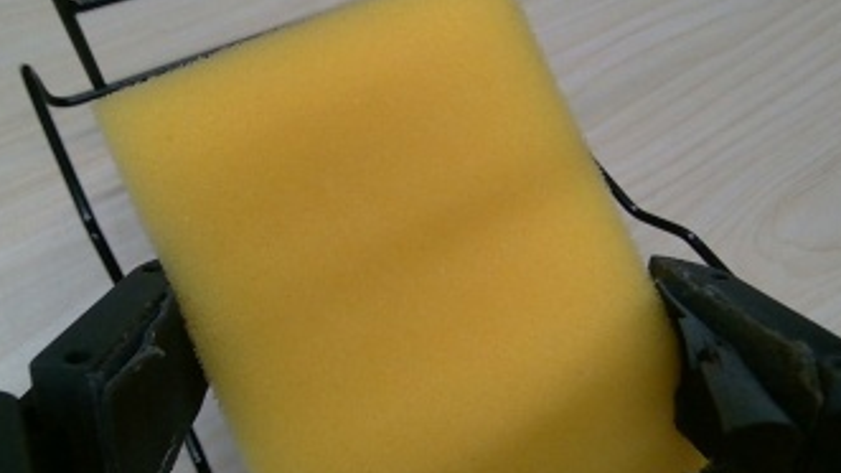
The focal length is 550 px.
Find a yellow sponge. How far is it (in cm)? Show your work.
Pixel: (423, 308)
Edge pixels: (226, 418), (631, 247)
Span in pixels = √((631 − 226)² + (418 − 247)²) = 440 px
Physical span ≈ 6.5 cm
Distance from the camera = focal length × physical span ÷ span in pixels = 550 × 6.5 ÷ 440 = 8.1 cm
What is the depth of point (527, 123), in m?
0.082
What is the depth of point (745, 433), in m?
0.068
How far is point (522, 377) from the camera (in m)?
0.079
